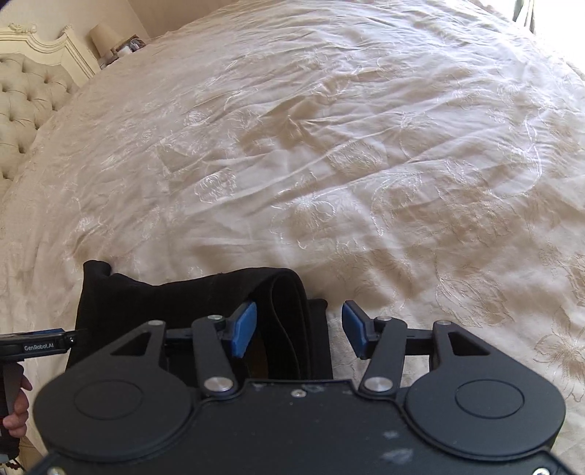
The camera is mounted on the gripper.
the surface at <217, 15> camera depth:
90.5 cm
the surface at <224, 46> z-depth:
61.2 cm
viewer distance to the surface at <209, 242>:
27.0 cm
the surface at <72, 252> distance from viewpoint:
34.5 cm
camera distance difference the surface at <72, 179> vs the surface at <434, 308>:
30.4 cm
